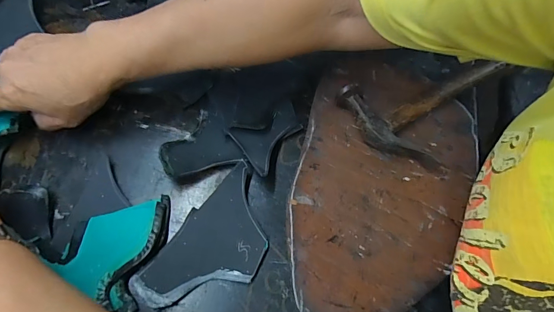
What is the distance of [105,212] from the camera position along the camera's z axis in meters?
0.32

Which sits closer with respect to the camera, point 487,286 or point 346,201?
point 487,286

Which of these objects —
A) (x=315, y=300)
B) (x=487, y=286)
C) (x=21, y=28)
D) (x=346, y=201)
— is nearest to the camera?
(x=487, y=286)

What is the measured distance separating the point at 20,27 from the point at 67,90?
6.18 inches

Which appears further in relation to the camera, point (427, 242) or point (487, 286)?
point (427, 242)

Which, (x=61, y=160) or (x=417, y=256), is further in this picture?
(x=61, y=160)

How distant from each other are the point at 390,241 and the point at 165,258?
0.662ft

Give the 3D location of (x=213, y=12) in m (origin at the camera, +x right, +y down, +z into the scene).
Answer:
(-0.052, -0.117, 0.280)

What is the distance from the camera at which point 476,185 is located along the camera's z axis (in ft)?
0.91

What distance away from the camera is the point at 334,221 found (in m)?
0.31

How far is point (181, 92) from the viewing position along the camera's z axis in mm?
371

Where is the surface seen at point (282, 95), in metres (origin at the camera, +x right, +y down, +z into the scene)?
(0.006, -0.067, 0.380)

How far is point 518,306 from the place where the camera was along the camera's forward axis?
8.07 inches

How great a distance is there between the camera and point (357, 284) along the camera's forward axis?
29.0 cm

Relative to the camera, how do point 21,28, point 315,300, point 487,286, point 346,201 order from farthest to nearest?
point 21,28 > point 346,201 > point 315,300 > point 487,286

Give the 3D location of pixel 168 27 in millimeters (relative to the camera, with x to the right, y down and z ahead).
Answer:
(-90, -107, 286)

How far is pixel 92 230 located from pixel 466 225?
31.5 centimetres

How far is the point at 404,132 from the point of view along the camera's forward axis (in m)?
0.35

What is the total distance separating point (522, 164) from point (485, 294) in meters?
0.09

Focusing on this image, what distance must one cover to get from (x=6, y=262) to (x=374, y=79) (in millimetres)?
354

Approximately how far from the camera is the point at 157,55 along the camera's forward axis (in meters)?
0.29

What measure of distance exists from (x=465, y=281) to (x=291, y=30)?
9.32 inches

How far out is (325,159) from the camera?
1.096 feet
